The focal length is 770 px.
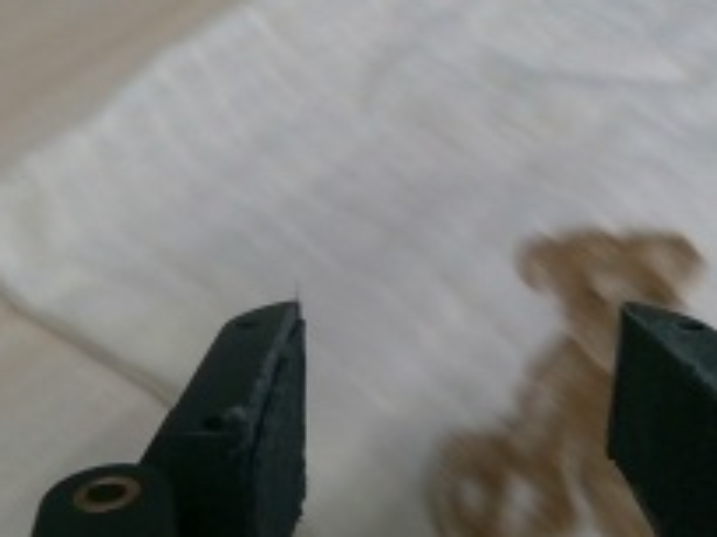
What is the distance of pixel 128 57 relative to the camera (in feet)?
0.628

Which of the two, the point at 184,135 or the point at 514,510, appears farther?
the point at 184,135

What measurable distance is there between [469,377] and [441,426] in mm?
12

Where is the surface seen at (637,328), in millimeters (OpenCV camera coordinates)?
(35, 7, 93)

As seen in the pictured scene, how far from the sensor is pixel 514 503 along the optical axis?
13.7cm

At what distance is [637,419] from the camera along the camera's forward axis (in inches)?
3.64

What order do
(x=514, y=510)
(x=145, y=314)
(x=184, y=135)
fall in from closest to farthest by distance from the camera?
(x=514, y=510) → (x=145, y=314) → (x=184, y=135)

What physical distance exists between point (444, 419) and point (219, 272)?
0.056 meters

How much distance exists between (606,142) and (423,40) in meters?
0.053

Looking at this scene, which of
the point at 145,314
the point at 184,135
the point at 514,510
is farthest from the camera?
the point at 184,135

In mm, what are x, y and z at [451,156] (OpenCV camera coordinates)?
(22, -26, 177)

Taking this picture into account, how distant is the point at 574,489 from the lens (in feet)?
0.453

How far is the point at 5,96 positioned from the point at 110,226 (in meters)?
0.047

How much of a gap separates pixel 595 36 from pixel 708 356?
0.134 metres

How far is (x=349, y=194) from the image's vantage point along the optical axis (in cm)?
17.1

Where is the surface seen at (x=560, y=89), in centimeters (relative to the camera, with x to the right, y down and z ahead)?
(5.0, -4.4, 18.7)

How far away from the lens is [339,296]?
6.24 inches

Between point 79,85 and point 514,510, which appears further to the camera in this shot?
point 79,85

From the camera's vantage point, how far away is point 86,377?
150 millimetres

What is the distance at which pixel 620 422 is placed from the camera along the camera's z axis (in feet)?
0.324

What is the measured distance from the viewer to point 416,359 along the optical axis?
15.1cm

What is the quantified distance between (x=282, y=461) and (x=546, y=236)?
0.098 metres

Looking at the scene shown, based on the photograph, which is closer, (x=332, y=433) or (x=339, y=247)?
(x=332, y=433)
